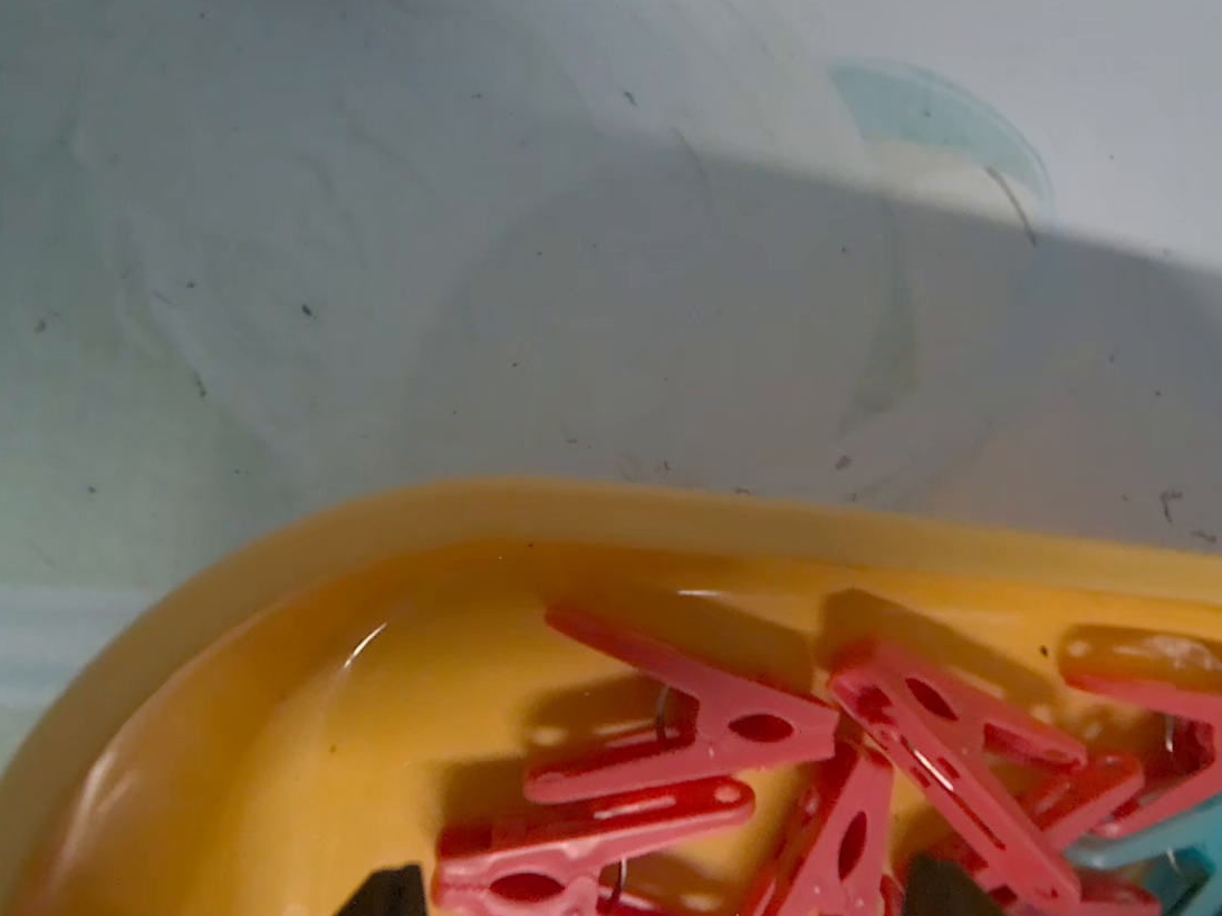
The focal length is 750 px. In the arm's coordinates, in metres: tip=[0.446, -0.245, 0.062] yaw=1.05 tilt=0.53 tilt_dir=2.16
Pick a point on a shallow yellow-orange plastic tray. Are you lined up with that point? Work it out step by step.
Shallow yellow-orange plastic tray: at (324, 703)
Spot straight below the gripper: (610, 753)
Error right in the picture ≈ -0.047 m
Error up in the picture ≈ 0.010 m
Picture right, in the arm's axes = (cos(yaw), sin(yaw)) = (cos(1.05), sin(1.05)) = (0.498, 0.867)
Picture up, in the arm's axes = (-sin(yaw), cos(yaw)) = (-0.867, 0.498)
Move = error right · picture right + error up · picture up = -0.047 · (0.498, 0.867) + 0.010 · (-0.867, 0.498) = (-0.032, -0.036) m
Target = tip + move = (0.446, -0.245) + (-0.032, -0.036) = (0.414, -0.281) m
Length of the move = √((-0.032)² + (-0.036)²) = 0.048 m
Lined up (within 0.02 m)? 0.048 ≥ 0.02, so no
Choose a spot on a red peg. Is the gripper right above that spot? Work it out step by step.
Red peg: at (823, 875)
Spot straight below the gripper: (610, 753)
Error right in the picture ≈ 0.038 m
Error up in the picture ≈ -0.023 m
Picture right, in the arm's axes = (cos(yaw), sin(yaw)) = (cos(1.05), sin(1.05)) = (0.498, 0.867)
Picture up, in the arm's axes = (-sin(yaw), cos(yaw)) = (-0.867, 0.498)
Move = error right · picture right + error up · picture up = 0.038 · (0.498, 0.867) + (-0.023) · (-0.867, 0.498) = (0.039, 0.021) m
Target = tip + move = (0.446, -0.245) + (0.039, 0.021) = (0.485, -0.224) m
Length of the move = √(0.039² + 0.021²) = 0.044 m
Lined up (within 0.02 m)? 0.044 ≥ 0.02, so no
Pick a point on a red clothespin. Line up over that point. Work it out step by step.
Red clothespin: at (748, 726)
Spot straight below the gripper: (610, 753)
Error right in the picture ≈ 0.024 m
Error up in the picture ≈ 0.002 m
Picture right, in the arm's axes = (cos(yaw), sin(yaw)) = (cos(1.05), sin(1.05)) = (0.498, 0.867)
Picture up, in the arm's axes = (-sin(yaw), cos(yaw)) = (-0.867, 0.498)
Move = error right · picture right + error up · picture up = 0.024 · (0.498, 0.867) + 0.002 · (-0.867, 0.498) = (0.010, 0.022) m
Target = tip + move = (0.446, -0.245) + (0.010, 0.022) = (0.456, -0.223) m
Length of the move = √(0.010² + 0.022²) = 0.024 m
Lined up before moving (within 0.02 m)? 0.024 ≥ 0.02, so no
